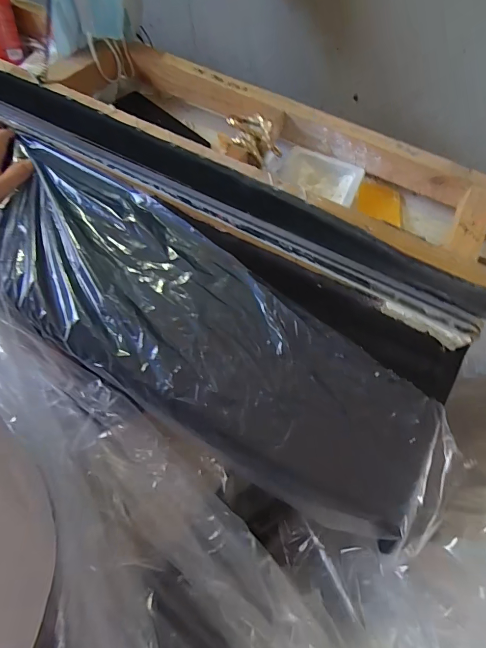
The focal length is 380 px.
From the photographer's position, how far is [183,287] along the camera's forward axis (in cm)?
47.2

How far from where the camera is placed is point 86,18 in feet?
1.724

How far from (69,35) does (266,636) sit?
77.4cm

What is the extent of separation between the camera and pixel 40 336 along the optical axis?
47.9 cm

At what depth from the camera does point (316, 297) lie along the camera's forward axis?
1.549 feet

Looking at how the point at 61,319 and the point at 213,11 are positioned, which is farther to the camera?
the point at 213,11

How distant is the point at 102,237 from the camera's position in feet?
1.616

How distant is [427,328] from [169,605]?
431mm

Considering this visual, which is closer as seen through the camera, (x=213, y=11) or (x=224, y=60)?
(x=213, y=11)

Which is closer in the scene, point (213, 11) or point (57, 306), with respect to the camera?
point (57, 306)

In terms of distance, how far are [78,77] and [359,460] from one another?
0.639 metres

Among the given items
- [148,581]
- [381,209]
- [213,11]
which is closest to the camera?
[148,581]

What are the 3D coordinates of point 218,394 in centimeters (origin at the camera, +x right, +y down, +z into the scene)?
(-2.6, 7.6, 41.5)

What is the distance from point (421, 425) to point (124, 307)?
0.354 metres

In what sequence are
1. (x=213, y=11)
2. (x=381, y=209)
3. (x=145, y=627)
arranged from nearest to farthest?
(x=145, y=627) → (x=381, y=209) → (x=213, y=11)

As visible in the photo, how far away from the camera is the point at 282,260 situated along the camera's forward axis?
478mm

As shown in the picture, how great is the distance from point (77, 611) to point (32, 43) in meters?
0.801

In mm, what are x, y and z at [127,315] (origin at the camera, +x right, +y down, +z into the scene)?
(-136, -10, 455)

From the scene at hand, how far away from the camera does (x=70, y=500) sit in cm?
38.4

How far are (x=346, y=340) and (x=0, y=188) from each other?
483 mm

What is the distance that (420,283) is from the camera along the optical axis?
1.329ft

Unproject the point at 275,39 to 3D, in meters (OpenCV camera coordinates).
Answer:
(0.059, -0.509, 0.681)

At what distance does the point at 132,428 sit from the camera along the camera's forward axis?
1.570 ft
